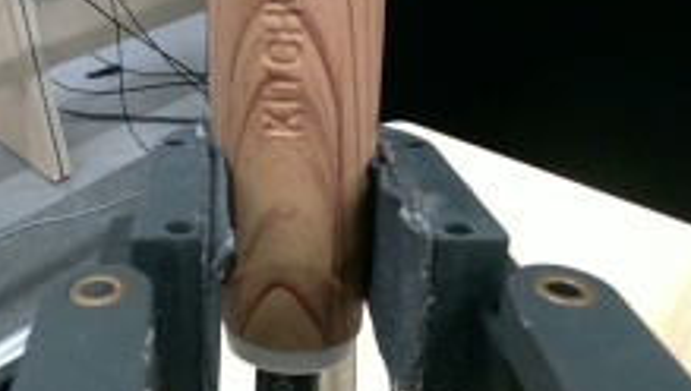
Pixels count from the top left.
**Question:** Range to the spot at x=89, y=137 (millimetres)?
**Answer:** 2079 mm

**Question:** Next, the distance between the spot at x=623, y=256 and the spot at x=345, y=105. Report lengths in millimetres.
**Answer:** 543 mm

**Question:** How do the spot at x=623, y=256 and the spot at x=291, y=99 compare, which is closer to the camera?
**Answer:** the spot at x=291, y=99

**Question:** camera to the spot at x=295, y=102 distance pls
Report lengths in millimetres.
**Answer:** 90 mm

